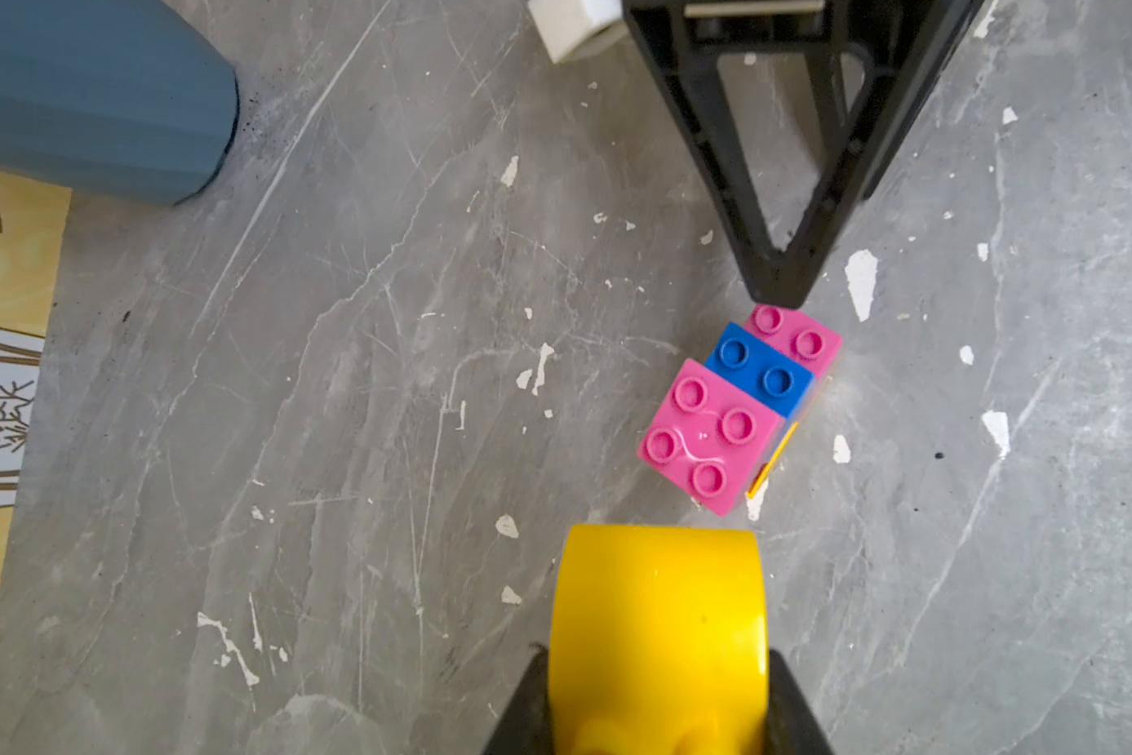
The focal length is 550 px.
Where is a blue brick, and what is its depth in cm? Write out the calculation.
Location: (758, 366)
Opposite edges: (716, 346), (803, 401)
Size in pixels = sqrt((803 - 716)^2 + (401 - 346)^2) = 103 px
Real size ≈ 3.1 cm
Depth = focal length * real size / size in pixels = 550 * 3.1 / 103 = 16.6 cm
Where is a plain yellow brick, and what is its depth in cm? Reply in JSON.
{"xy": [657, 596], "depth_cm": 7.9}
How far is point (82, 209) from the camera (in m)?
0.420
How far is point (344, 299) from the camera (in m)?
0.316
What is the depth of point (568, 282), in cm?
26.7
